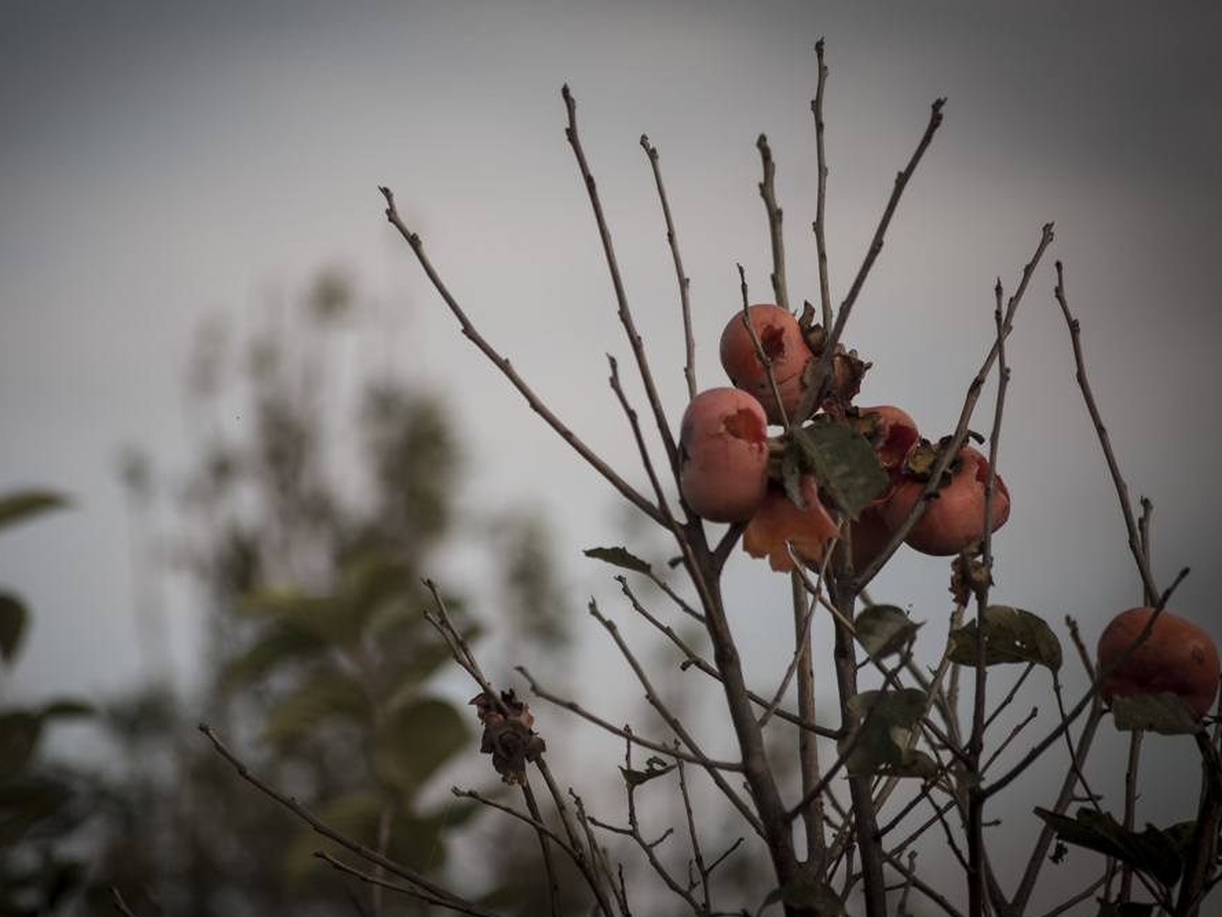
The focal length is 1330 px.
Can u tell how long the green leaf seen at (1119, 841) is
~8.5 centimetres
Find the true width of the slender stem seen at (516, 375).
~0.5 centimetres
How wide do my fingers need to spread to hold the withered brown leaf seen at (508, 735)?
~3.2 centimetres
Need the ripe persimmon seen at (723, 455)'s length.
~6.9 centimetres
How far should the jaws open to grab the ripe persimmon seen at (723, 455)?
~4.7 centimetres
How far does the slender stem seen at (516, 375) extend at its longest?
~23.5 centimetres
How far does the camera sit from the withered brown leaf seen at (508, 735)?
~76.2 centimetres
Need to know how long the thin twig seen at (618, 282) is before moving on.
~21.4 centimetres
